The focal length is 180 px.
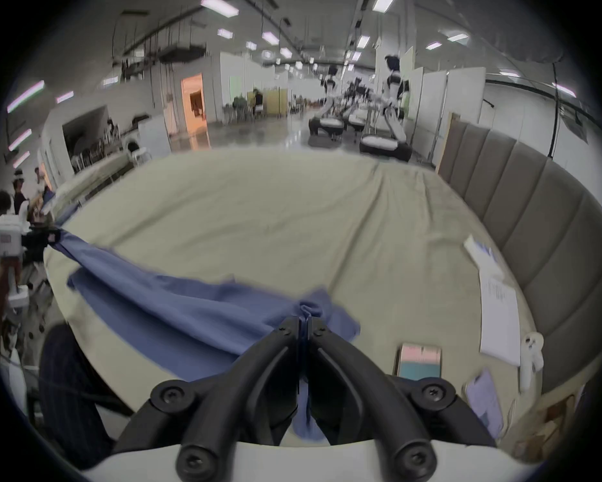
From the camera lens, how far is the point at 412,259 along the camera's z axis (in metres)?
0.334

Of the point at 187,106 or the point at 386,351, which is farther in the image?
the point at 187,106

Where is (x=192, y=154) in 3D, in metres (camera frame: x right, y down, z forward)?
(-0.690, -0.554, 0.953)

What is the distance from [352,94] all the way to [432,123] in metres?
1.639

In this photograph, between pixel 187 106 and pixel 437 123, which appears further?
pixel 187 106

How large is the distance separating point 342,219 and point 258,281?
24.6cm

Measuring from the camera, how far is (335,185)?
57.0cm

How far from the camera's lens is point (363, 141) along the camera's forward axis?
2146 mm

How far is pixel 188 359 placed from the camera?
0.514 ft

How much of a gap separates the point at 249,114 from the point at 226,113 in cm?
92.7

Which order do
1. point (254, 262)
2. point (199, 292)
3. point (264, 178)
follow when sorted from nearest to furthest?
point (199, 292) < point (254, 262) < point (264, 178)

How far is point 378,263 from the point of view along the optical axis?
32.8cm

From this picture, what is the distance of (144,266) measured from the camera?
29.6cm

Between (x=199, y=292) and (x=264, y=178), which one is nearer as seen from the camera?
(x=199, y=292)

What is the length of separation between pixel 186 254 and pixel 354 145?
335.7 centimetres

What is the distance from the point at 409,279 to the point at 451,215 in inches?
14.61

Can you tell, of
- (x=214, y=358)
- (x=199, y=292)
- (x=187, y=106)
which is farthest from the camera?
(x=187, y=106)

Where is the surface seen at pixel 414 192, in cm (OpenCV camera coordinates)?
(41.3, -17.6, 57.1)

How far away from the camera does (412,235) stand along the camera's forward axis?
1.282ft

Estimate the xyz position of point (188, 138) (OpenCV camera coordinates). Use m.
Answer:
(-3.322, -3.024, 4.226)

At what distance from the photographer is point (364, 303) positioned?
10.49 inches

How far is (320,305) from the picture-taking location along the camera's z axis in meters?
0.259

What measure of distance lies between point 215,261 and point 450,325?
1.446ft
